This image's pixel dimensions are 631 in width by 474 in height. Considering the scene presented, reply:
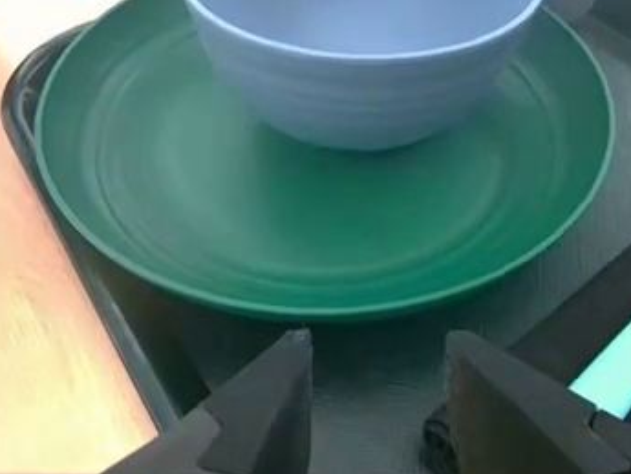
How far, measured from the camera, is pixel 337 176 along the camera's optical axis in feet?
0.893

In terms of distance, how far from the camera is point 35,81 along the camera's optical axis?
0.963 feet

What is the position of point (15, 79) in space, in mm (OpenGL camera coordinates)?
(-148, 77, -296)

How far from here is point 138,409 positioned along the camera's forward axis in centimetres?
21.0

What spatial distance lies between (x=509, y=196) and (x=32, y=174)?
209 millimetres

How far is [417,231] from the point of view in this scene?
9.87 inches

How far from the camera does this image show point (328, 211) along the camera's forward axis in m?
0.259

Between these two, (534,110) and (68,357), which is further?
(534,110)

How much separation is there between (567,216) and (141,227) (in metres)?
0.167

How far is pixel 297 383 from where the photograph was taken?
0.081 meters

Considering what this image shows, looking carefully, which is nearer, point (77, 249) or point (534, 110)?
point (77, 249)

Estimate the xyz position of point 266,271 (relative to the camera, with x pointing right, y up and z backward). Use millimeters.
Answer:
(-20, -14, -239)

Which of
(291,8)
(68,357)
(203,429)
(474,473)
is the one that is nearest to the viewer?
(203,429)

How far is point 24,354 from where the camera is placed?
226mm

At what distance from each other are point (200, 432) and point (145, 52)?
10.87 inches

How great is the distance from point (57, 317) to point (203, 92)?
5.31 inches

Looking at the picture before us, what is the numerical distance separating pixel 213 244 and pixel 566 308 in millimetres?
145

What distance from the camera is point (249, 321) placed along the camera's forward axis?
0.231 metres

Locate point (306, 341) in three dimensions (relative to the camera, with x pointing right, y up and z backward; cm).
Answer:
(-0.1, -1.7, -9.5)

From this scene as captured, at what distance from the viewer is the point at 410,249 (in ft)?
0.802

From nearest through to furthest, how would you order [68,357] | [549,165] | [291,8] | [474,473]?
[474,473], [68,357], [549,165], [291,8]

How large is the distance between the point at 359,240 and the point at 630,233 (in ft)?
0.391

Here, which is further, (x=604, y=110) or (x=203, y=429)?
(x=604, y=110)
